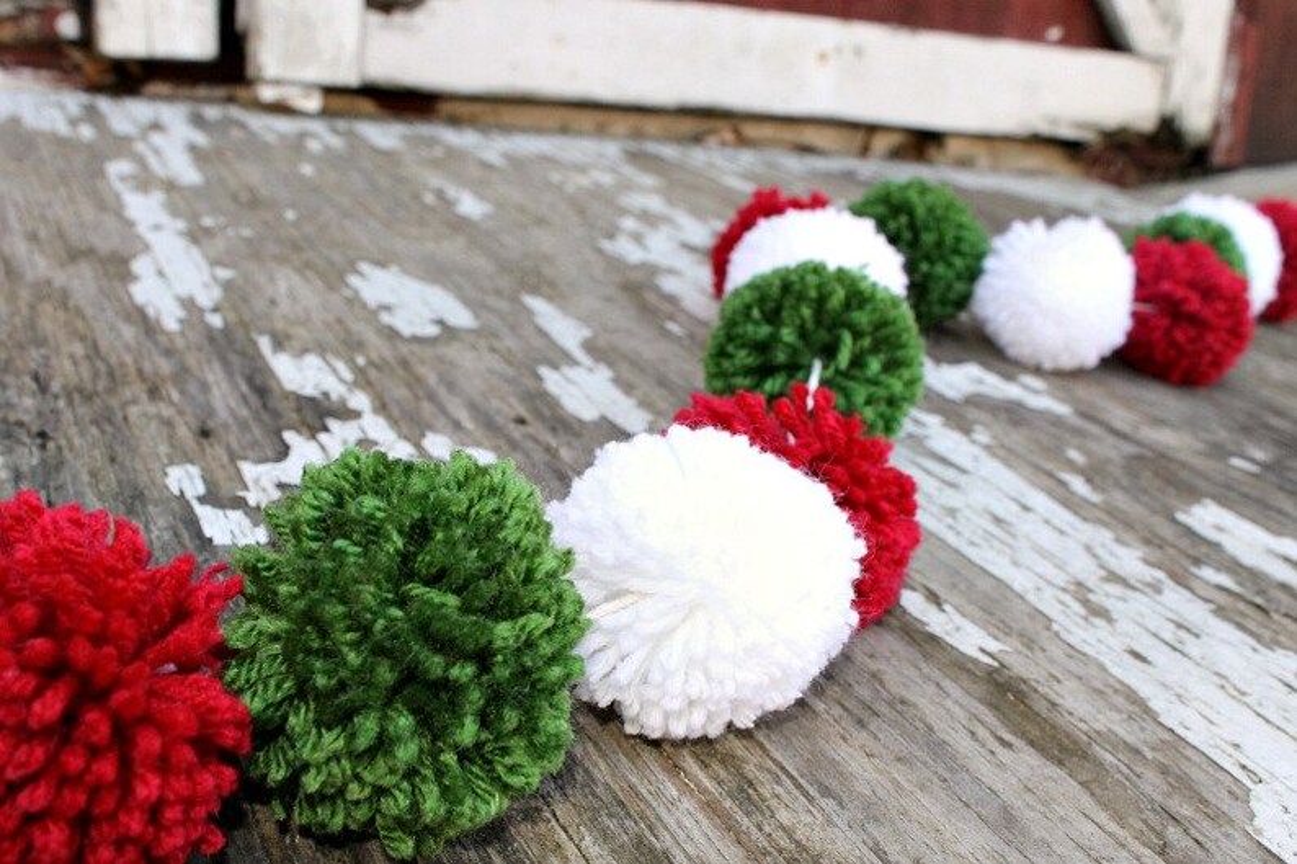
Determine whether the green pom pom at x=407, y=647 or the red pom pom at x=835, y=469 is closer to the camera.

The closer one is the green pom pom.

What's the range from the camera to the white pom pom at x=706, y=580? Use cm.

Estimated at 37 cm.

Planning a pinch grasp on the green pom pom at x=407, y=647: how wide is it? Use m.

The green pom pom at x=407, y=647: about 0.06 m.

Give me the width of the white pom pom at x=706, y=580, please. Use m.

roughly 0.06 m

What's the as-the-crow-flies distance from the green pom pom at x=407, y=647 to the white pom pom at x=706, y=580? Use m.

My estimate is 0.06 m.

